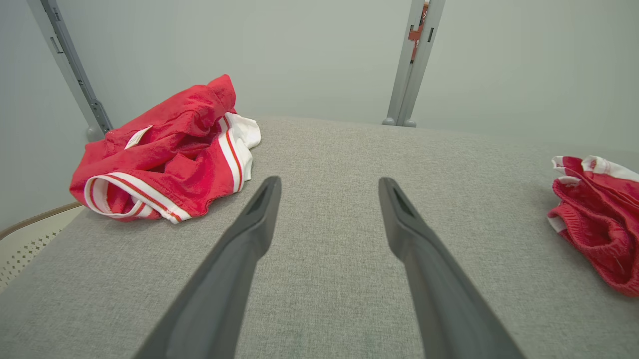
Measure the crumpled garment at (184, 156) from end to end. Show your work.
True size ≈ 21.4 cm
Edge pixels: (91, 209), (252, 119)
Apparent size = √((252 − 91)² + (209 − 119)²) = 184 px
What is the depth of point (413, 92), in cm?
72.5
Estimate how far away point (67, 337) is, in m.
0.160
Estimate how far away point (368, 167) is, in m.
0.317
